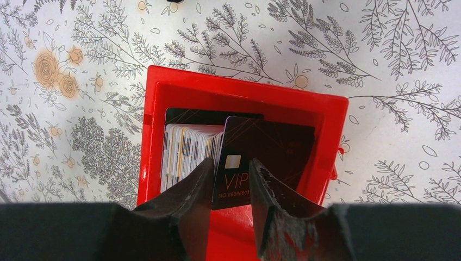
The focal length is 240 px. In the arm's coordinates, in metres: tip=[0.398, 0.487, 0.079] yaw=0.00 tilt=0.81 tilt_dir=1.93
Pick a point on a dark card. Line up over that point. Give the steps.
Dark card: at (277, 142)
Where the gripper would land: (231, 162)
Gap right in the picture ≈ 0.025 m
Gap up in the picture ≈ 0.011 m
Picture right, in the arm's axes = (cos(yaw), sin(yaw)) = (cos(0.00), sin(0.00)) = (1.000, 0.000)
Picture up, in the arm's axes = (-sin(yaw), cos(yaw)) = (0.000, 1.000)
Move = gap right * picture right + gap up * picture up = 0.025 * (1.000, 0.000) + 0.011 * (0.000, 1.000) = (0.025, 0.011) m
New position = tip + move = (0.398, 0.487) + (0.025, 0.011) = (0.423, 0.498) m
Distance to move = sqrt(0.025^2 + 0.011^2) = 0.027 m
Lined up before moving (within 0.02 m)? 0.027 >= 0.02, so no
